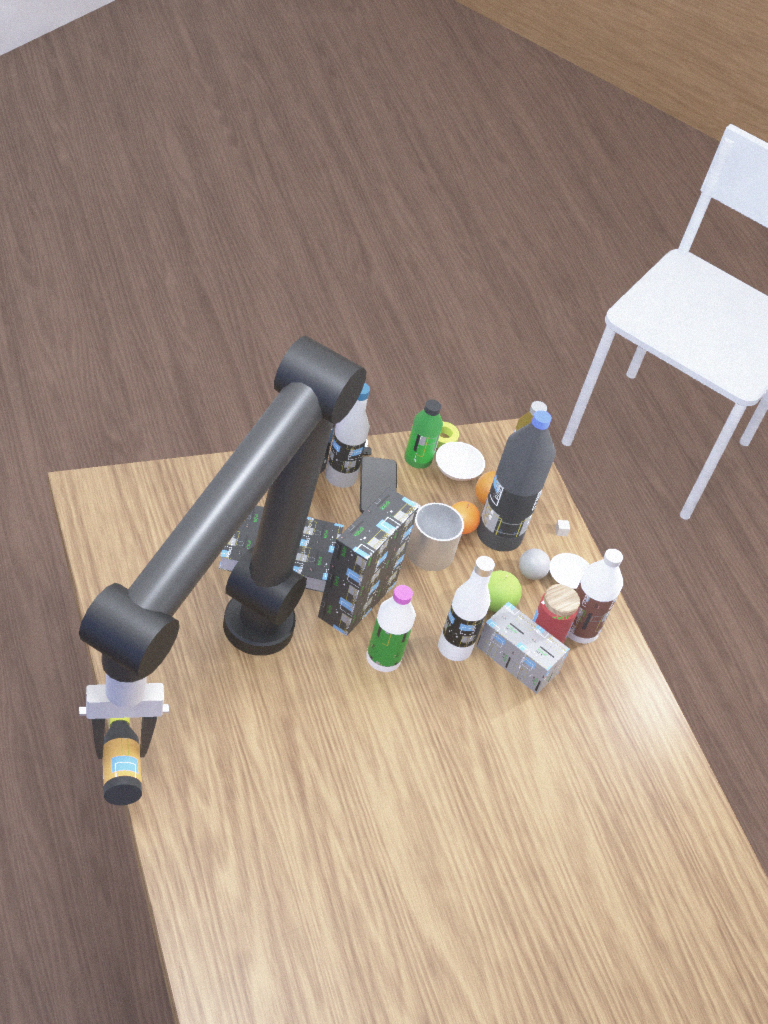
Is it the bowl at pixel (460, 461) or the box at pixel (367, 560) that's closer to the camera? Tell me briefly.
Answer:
The closer one is the box.
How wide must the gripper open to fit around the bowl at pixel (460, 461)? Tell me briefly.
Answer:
Around 0.3 feet across.
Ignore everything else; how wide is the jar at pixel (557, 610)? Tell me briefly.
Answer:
0.2 feet, roughly.
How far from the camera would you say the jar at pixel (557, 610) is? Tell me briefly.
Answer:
It's 8.0 feet away.
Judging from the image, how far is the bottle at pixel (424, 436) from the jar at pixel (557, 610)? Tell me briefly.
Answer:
About 1.5 feet, straight-line.
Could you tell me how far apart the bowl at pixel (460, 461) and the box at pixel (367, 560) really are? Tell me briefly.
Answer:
I'd say 1.7 feet.
